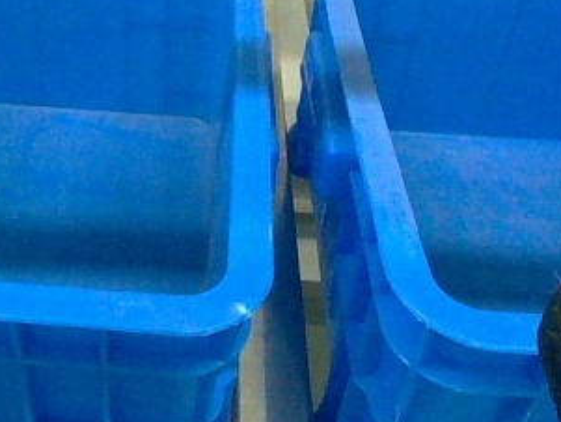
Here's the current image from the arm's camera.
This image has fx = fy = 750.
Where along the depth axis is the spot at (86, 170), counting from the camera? 19.9 inches, roughly.
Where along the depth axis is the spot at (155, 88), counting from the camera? 21.1 inches, roughly.
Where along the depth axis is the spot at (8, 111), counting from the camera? 21.1 inches, roughly.
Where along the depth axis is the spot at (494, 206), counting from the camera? 21.0 inches, roughly.
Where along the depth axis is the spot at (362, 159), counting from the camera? 11.7 inches, roughly.
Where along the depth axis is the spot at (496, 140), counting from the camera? 22.8 inches, roughly.
